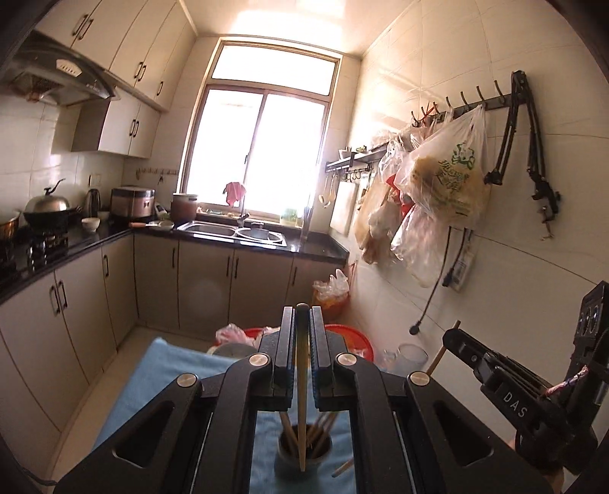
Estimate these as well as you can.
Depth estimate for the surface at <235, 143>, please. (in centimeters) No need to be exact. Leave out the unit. 182
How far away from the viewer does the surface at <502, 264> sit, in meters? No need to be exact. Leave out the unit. 0.43
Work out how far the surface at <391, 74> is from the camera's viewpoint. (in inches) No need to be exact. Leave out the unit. 42
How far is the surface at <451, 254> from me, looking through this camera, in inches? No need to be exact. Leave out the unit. 24
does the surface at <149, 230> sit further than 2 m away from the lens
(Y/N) N.
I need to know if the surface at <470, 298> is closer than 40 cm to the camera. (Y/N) N.
